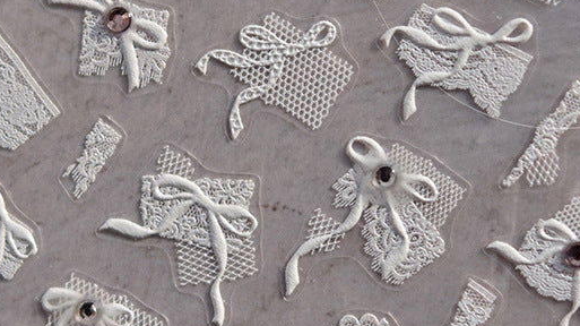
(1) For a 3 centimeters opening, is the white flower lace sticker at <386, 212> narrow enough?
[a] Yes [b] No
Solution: [a] Yes
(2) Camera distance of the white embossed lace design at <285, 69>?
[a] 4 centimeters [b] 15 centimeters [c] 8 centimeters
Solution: [b] 15 centimeters
